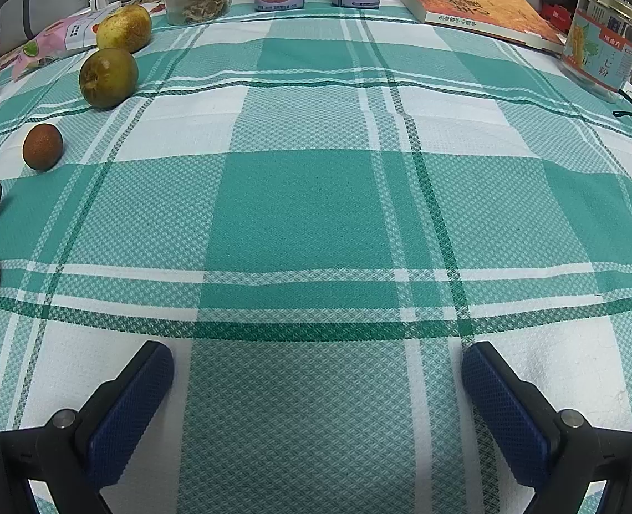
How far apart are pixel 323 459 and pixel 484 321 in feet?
0.248

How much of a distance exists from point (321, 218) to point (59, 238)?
5.26 inches

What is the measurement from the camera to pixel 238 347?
0.112 m

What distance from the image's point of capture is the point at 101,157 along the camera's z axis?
0.173 meters

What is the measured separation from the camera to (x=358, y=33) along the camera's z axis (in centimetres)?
27.8

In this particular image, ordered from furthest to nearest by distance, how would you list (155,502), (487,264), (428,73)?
(428,73)
(487,264)
(155,502)

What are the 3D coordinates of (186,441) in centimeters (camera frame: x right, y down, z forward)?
(-4.1, 6.0, 9.3)

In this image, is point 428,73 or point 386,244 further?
point 428,73

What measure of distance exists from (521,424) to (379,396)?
48mm

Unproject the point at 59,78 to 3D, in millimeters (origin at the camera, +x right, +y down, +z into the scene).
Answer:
(-298, -203, 269)

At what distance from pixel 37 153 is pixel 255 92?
6.04 inches

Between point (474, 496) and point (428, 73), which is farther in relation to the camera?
point (428, 73)

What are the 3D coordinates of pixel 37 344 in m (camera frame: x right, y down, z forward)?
(-0.119, 0.039, 0.106)

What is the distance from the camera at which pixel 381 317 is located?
0.388ft

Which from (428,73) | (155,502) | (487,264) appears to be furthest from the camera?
(428,73)

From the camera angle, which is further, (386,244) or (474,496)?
(386,244)

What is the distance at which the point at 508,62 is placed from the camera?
0.860 feet

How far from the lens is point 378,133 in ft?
0.586

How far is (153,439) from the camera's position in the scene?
92 mm

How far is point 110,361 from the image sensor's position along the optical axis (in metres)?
0.106

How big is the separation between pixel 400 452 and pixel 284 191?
117 mm

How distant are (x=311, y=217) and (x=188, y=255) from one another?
0.054m

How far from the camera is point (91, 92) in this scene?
18.9cm
